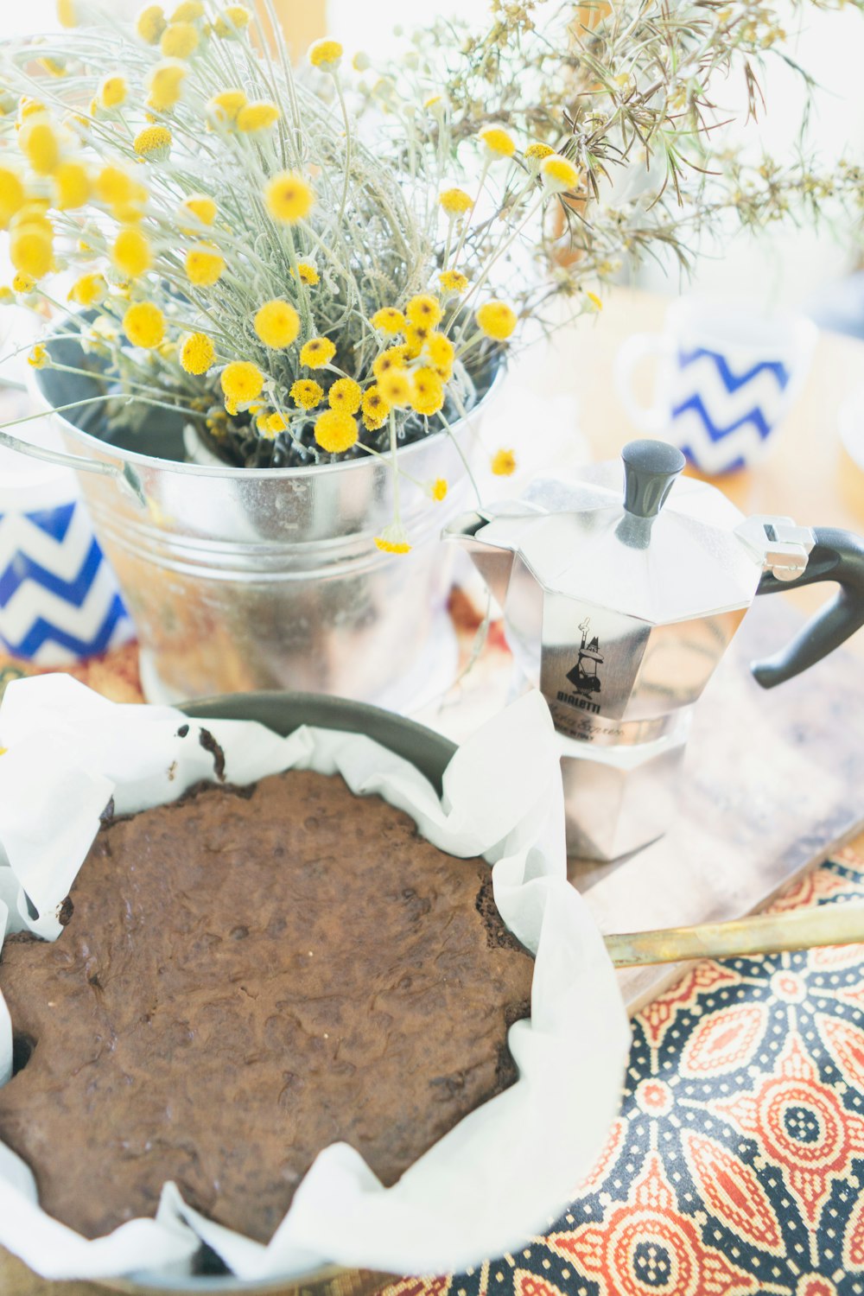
how far behind the metal bucket rim seen at (249,471), depth-wise, is the chevron pattern mug seen at (719,380)?
Approximately 22.7 centimetres.
Guess how far the mug handle seen at (625,376) is from the lens.
I'd say 67.2 centimetres.
Is it more than 70 centimetres from the camera to the galvanized metal bucket seen at (272,562)?
No
distance from camera to pixel (333,967)?
38.0 centimetres or so.
